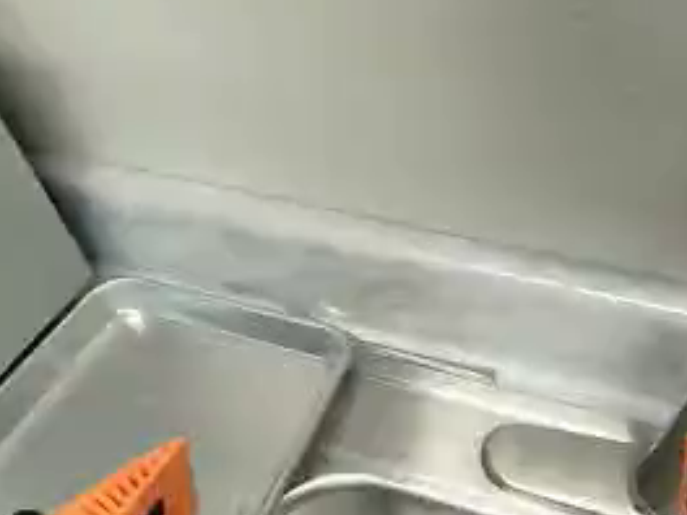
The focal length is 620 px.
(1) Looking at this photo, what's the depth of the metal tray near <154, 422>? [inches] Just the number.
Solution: 18.9
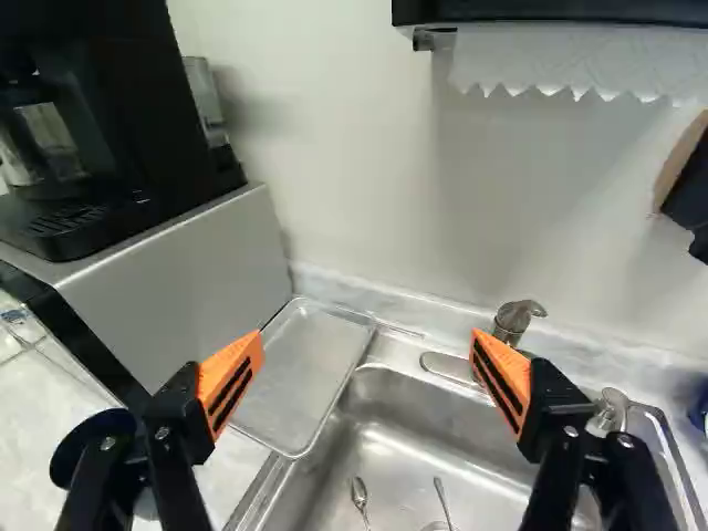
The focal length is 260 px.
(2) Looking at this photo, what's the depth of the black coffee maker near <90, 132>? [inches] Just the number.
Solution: 12.2
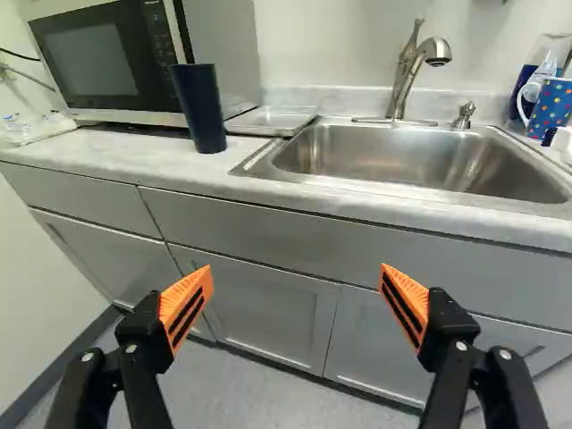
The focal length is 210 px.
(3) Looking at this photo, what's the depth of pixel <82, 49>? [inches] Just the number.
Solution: 20.2
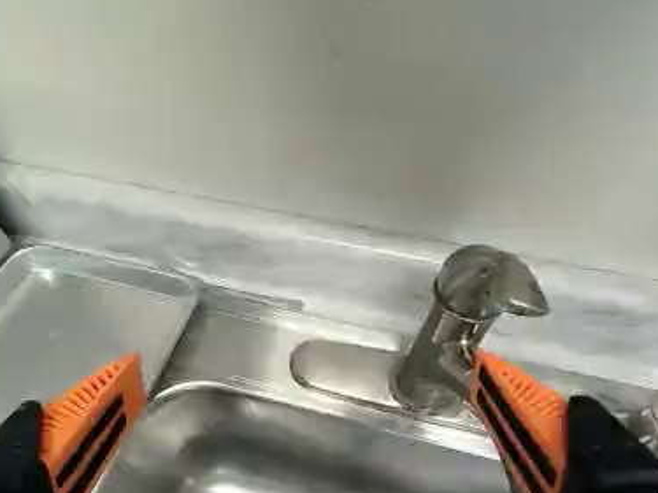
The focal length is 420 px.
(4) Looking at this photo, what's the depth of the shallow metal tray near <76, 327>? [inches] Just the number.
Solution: 17.2
